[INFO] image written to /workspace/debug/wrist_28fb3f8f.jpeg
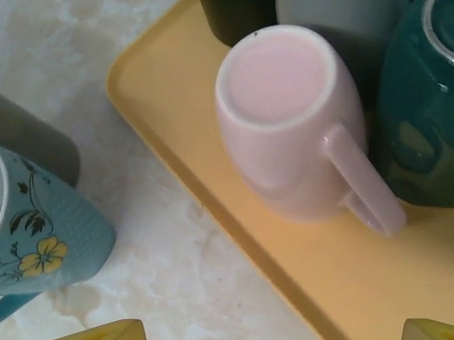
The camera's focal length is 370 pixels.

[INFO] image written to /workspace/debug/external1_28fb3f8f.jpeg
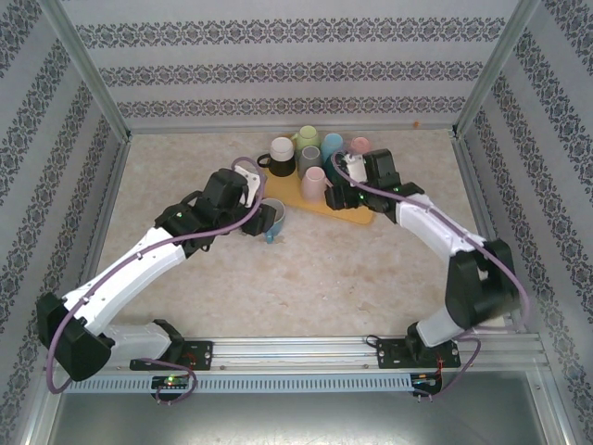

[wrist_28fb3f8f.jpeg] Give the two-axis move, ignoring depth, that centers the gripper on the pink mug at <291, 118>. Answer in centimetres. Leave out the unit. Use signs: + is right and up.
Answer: (0.7, 3.6)
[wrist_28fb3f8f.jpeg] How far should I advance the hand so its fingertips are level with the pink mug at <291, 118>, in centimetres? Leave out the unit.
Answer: 7.8
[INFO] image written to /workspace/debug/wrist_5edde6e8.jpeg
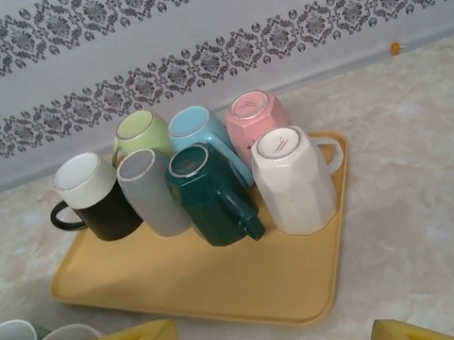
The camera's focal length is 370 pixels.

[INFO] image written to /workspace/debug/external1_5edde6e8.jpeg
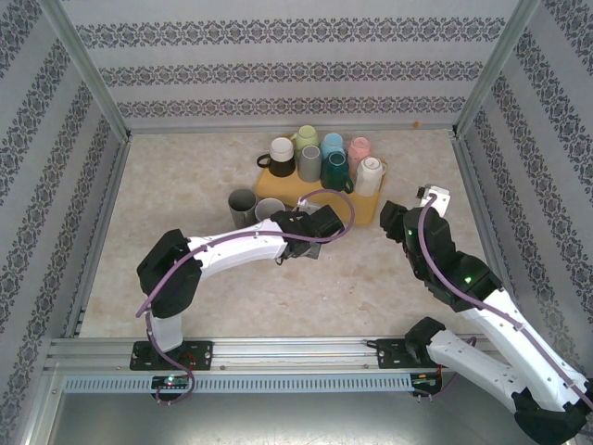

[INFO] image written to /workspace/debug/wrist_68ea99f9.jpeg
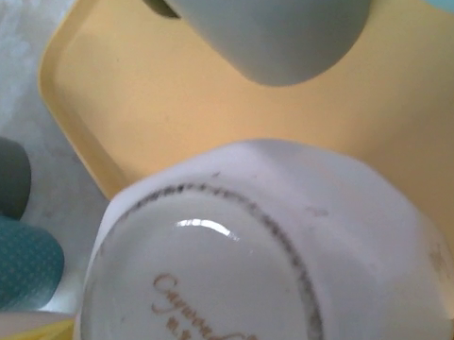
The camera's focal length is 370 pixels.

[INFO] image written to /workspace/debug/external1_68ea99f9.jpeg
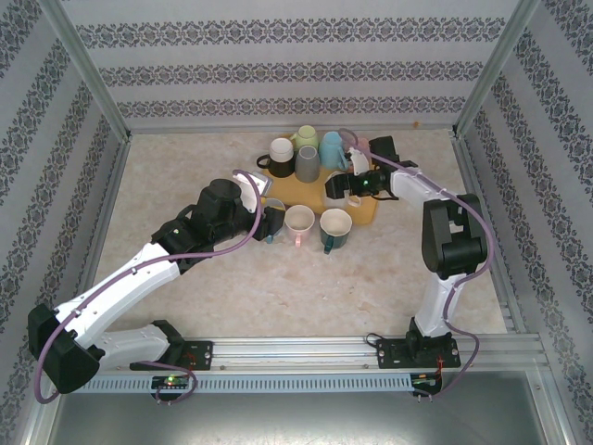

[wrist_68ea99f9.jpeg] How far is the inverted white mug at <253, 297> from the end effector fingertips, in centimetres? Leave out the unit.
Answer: 3.9
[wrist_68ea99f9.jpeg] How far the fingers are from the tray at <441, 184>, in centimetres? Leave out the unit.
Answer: 9.6
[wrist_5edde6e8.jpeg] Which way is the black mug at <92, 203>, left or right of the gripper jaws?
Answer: left
